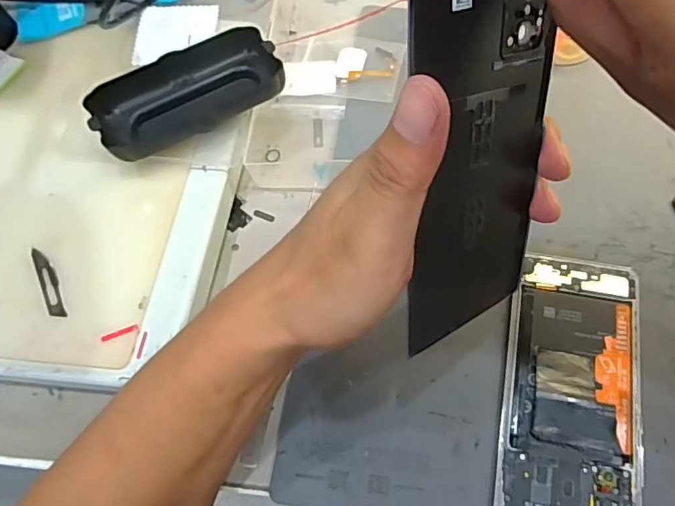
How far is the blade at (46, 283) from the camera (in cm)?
27.9
